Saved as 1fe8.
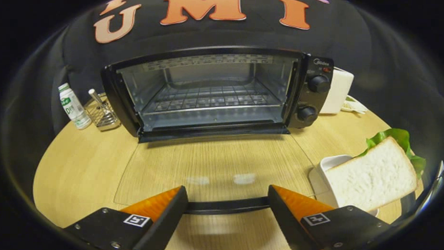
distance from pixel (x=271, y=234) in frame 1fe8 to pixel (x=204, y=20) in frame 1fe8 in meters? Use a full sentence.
The real-world distance between pixel (x=271, y=234) in frame 1fe8 and pixel (x=204, y=20) in frame 1fe8 is approximately 0.752 metres.
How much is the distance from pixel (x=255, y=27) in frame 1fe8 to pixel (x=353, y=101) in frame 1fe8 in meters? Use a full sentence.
distance from pixel (x=255, y=27) in frame 1fe8 to pixel (x=353, y=101) in frame 1fe8 is roughly 0.508 metres
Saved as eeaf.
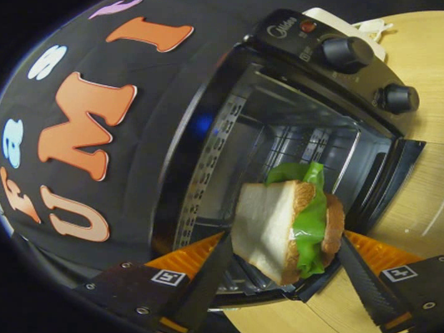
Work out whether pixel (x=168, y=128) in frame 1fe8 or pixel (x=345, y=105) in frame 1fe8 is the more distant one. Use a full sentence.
Checking pixel (x=168, y=128) in frame 1fe8 against pixel (x=345, y=105) in frame 1fe8, the farther from the camera turns out to be pixel (x=345, y=105) in frame 1fe8.
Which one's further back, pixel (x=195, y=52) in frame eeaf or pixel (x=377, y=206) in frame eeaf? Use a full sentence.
Between pixel (x=195, y=52) in frame eeaf and pixel (x=377, y=206) in frame eeaf, the greater distance from the camera belongs to pixel (x=195, y=52) in frame eeaf.
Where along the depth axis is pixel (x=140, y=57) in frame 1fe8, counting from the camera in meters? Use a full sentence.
Pixel (x=140, y=57) in frame 1fe8 lies at roughly 0.177 metres from the camera.
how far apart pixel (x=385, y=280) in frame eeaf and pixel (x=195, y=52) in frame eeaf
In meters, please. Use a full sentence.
The Euclidean distance from pixel (x=385, y=280) in frame eeaf to pixel (x=195, y=52) in frame eeaf measures 0.655 metres.
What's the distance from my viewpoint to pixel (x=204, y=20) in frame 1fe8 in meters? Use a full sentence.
The distance between the camera and pixel (x=204, y=20) in frame 1fe8 comes out to 0.493 metres.
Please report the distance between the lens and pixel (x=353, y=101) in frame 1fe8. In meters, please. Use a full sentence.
The estimated depth of pixel (x=353, y=101) in frame 1fe8 from the camera is 0.416 metres.
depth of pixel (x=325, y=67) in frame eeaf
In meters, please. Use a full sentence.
Pixel (x=325, y=67) in frame eeaf is at a depth of 0.100 metres.
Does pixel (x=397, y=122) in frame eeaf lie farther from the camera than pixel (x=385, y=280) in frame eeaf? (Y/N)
Y
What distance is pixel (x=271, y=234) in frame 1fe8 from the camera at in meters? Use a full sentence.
Relative to the camera, pixel (x=271, y=234) in frame 1fe8 sits at a depth of 0.153 metres.
